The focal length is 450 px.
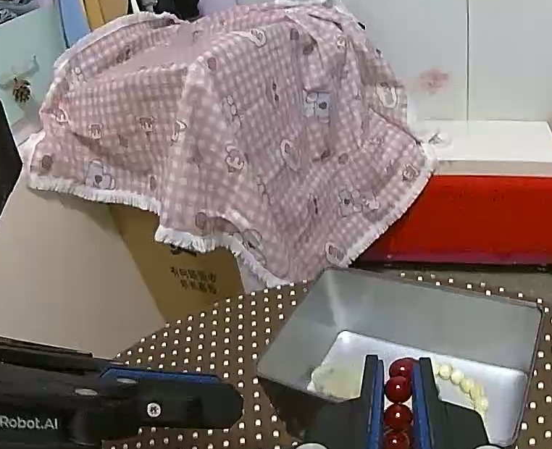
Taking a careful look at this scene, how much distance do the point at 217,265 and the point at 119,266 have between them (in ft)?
1.010

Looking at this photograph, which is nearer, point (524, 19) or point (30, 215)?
point (30, 215)

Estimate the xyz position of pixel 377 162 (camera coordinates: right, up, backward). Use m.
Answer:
(0.267, 0.167, -1.166)

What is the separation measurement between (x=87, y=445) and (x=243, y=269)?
82.9 centimetres

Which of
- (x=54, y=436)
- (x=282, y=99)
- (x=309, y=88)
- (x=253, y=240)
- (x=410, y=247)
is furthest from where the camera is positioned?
(x=410, y=247)

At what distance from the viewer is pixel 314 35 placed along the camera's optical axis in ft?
3.353

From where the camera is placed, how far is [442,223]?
119.7 cm

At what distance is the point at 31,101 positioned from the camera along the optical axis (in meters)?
0.942

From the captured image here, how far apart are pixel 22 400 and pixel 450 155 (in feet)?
4.004

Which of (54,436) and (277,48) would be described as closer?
(54,436)

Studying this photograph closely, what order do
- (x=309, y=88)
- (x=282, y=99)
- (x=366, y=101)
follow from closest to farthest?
(x=282, y=99) < (x=309, y=88) < (x=366, y=101)

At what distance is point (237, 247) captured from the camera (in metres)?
0.886

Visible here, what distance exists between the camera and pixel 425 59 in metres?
1.294

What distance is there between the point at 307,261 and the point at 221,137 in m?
0.405

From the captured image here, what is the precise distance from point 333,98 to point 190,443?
37.36 inches

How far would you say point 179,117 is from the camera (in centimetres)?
77.3

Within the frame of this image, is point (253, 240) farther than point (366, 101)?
No

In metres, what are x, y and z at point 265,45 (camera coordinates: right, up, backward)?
(-0.038, 0.375, -0.900)

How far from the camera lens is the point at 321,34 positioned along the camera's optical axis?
1033mm

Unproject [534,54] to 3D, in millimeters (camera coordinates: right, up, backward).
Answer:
(754, 547, -1138)

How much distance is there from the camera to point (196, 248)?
82.7 centimetres

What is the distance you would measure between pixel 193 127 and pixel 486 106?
991mm

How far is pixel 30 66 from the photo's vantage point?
93.3 centimetres
